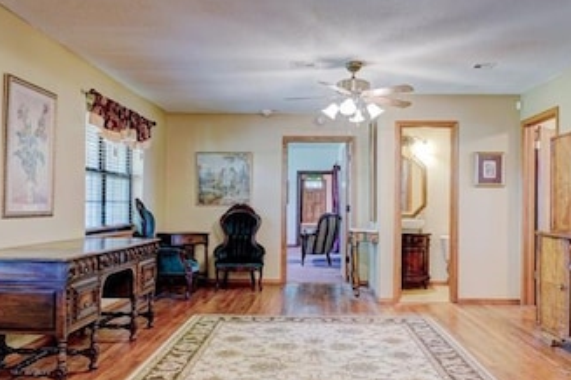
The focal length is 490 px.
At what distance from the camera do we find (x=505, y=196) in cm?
568

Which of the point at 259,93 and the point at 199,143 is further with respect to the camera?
the point at 199,143

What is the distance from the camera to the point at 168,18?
3498 mm

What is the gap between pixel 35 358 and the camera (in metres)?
3.22

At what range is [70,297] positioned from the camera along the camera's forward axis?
297 cm

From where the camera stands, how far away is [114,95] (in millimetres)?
5307

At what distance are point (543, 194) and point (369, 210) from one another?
2.11 m

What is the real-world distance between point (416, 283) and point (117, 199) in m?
3.96

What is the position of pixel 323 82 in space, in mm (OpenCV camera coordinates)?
(376, -1005, 4715)

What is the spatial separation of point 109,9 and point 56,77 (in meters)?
1.05

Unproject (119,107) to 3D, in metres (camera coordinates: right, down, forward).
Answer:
(-1.67, -0.83, 5.16)

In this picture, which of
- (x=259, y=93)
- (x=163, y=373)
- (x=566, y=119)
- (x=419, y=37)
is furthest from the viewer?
(x=259, y=93)

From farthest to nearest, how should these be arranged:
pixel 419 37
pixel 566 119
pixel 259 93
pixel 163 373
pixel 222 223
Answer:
pixel 222 223, pixel 259 93, pixel 566 119, pixel 419 37, pixel 163 373

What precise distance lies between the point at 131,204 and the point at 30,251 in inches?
112

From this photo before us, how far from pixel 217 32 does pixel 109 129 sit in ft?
5.99

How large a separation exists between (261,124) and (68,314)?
4.54 metres

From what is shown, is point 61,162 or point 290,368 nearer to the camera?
point 290,368

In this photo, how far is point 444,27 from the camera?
3.57 meters

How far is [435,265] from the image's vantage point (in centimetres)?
704

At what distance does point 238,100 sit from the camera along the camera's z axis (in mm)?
6070

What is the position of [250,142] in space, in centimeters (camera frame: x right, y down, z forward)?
(-48, -66, 706)

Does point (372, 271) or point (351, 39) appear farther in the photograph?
point (372, 271)

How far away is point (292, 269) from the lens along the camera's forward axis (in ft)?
28.8
